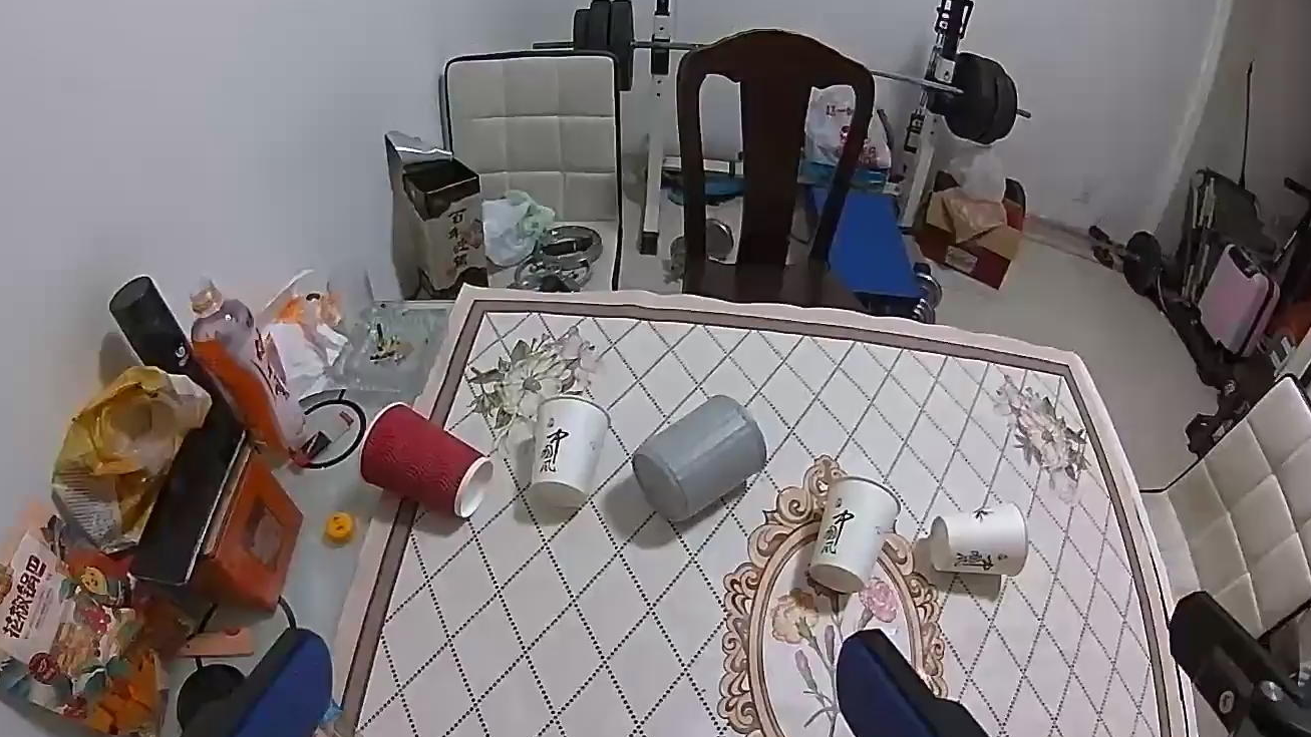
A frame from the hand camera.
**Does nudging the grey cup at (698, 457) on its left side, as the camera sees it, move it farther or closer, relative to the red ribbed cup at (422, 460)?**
Farther.

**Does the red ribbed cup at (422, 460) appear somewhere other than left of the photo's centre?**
No.

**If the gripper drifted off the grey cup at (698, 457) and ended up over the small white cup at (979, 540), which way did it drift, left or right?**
Right.

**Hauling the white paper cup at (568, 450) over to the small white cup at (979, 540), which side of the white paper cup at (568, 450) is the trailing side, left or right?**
Left.

